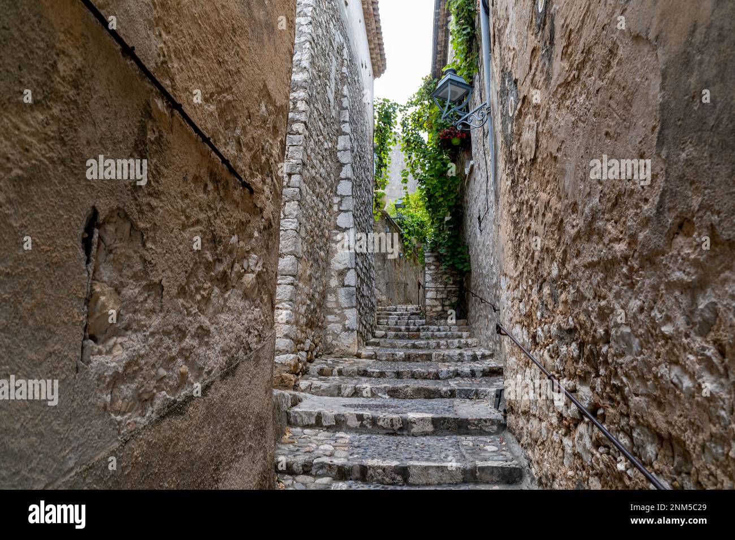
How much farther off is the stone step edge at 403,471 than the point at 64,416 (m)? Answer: The front-to-back separation from the point at 64,416 back to the stone step edge at 403,471 is 2.03 m.
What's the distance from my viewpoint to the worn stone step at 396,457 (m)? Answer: The depth of the worn stone step at 396,457 is 4.01 m.
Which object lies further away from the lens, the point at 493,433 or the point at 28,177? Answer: When the point at 493,433 and the point at 28,177 are compared by camera distance, the farther is the point at 493,433.
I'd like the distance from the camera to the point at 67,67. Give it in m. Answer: The point at 67,67 sits 1.76 m from the camera.
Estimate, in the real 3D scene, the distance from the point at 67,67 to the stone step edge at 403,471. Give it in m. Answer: The vector from the point at 67,67 to the stone step edge at 403,471 has a length of 3.06 m.
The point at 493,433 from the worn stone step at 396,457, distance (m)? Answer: The estimated distance from the worn stone step at 396,457 to the point at 493,433 is 0.92 m.
